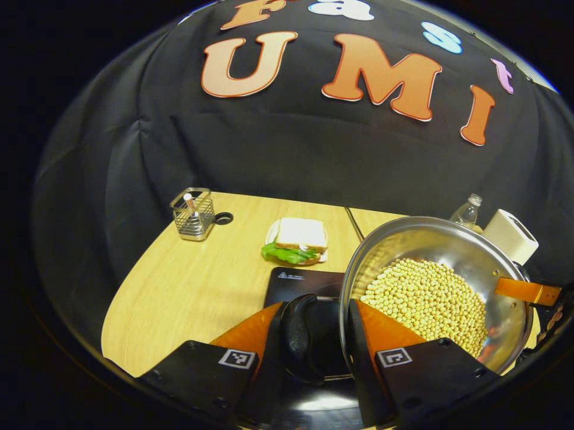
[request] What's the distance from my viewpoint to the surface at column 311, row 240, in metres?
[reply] 0.413 m.
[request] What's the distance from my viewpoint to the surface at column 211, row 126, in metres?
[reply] 0.542 m.
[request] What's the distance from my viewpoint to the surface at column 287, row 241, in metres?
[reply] 0.405 m.
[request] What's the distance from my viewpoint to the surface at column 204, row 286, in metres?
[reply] 0.345 m.
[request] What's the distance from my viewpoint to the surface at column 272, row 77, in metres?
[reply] 0.423 m.
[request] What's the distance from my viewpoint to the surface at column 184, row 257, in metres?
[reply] 0.407 m.
